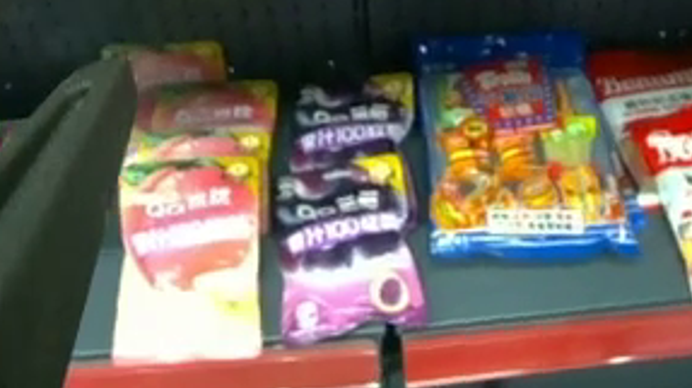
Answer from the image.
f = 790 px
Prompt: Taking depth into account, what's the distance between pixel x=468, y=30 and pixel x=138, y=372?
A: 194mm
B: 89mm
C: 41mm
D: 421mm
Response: D

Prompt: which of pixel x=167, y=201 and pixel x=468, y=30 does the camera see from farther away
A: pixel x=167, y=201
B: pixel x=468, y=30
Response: B

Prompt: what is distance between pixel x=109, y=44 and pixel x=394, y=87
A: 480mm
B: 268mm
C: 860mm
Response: B

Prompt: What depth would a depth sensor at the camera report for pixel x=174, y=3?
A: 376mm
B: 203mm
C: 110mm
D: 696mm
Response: D

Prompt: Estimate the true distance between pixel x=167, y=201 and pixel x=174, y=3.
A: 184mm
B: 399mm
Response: A

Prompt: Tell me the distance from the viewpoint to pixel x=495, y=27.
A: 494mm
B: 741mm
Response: B

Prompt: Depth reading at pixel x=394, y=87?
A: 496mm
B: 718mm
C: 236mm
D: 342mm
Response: B

